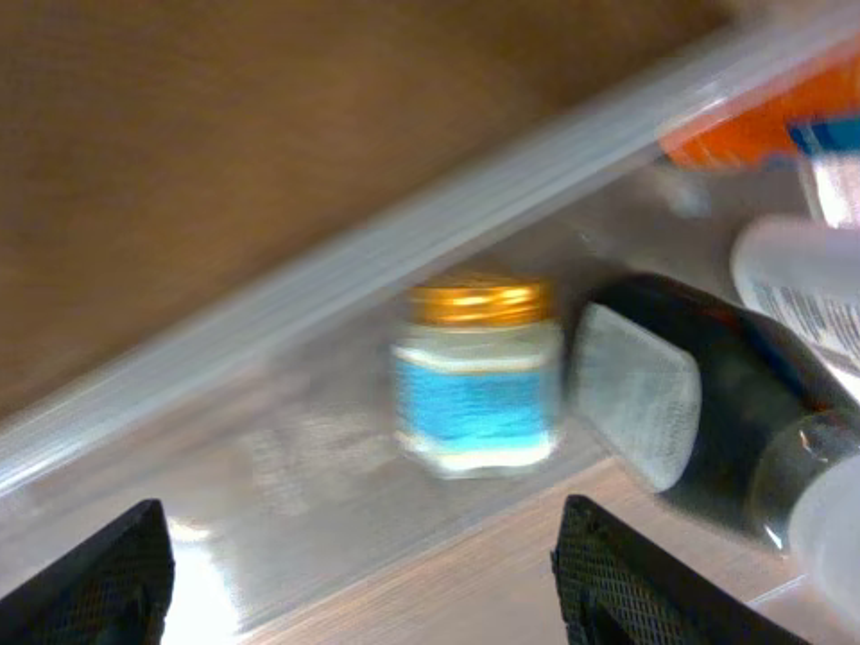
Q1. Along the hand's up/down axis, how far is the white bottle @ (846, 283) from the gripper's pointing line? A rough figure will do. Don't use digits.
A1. up by two centimetres

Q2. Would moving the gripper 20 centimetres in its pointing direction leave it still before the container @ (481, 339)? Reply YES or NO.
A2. NO

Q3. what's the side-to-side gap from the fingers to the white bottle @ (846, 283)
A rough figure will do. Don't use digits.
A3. right by twelve centimetres

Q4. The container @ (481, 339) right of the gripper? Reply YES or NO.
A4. YES

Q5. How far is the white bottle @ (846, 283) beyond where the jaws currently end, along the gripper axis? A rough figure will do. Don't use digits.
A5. six centimetres

